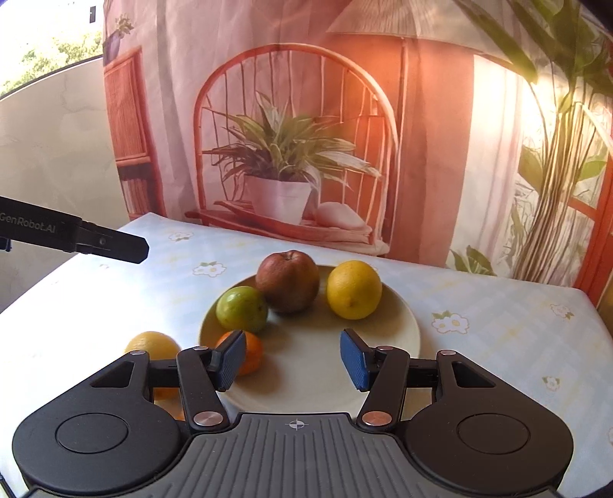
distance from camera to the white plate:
0.233 meters.
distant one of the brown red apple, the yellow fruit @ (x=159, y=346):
The brown red apple.
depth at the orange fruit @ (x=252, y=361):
0.218 meters.
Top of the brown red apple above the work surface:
0.060 meters.
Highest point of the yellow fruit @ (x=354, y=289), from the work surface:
0.056 meters.
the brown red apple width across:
0.062 meters.
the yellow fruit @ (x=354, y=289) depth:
0.257 meters.
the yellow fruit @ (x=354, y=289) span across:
0.053 meters.
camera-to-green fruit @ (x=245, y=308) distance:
0.248 meters.
